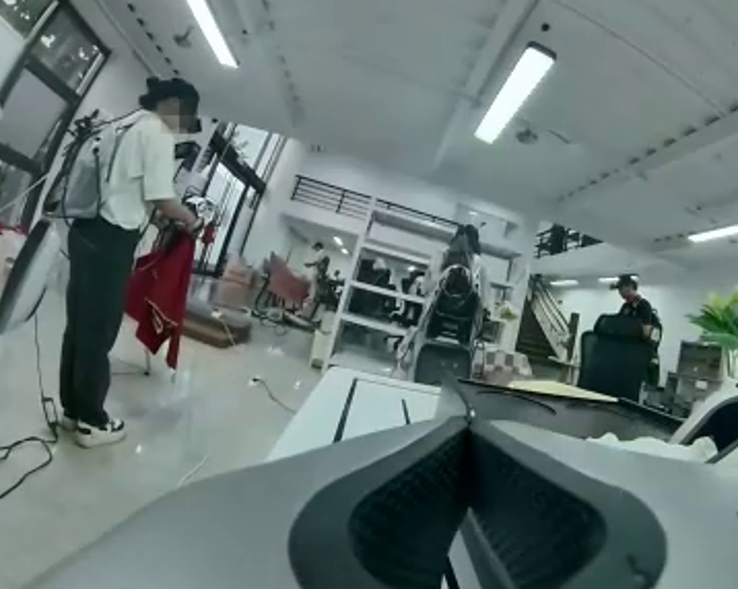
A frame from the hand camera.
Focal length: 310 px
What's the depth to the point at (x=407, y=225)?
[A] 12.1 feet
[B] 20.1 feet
[A] 12.1 feet

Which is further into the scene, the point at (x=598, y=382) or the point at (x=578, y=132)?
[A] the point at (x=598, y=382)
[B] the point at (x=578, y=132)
[B] the point at (x=578, y=132)

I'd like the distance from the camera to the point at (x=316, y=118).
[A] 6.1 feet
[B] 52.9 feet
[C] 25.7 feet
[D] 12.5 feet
[D] 12.5 feet

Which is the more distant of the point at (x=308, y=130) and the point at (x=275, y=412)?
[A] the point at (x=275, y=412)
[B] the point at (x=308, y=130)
[B] the point at (x=308, y=130)

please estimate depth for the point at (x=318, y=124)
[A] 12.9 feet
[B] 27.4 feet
[A] 12.9 feet

